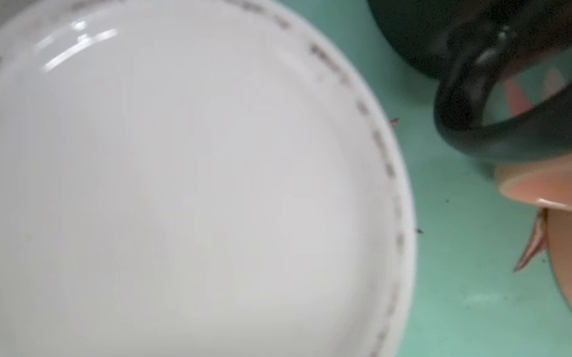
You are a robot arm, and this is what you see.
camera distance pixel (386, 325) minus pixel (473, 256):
-11cm
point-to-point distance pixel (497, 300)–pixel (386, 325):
12cm
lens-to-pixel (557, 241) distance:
18cm
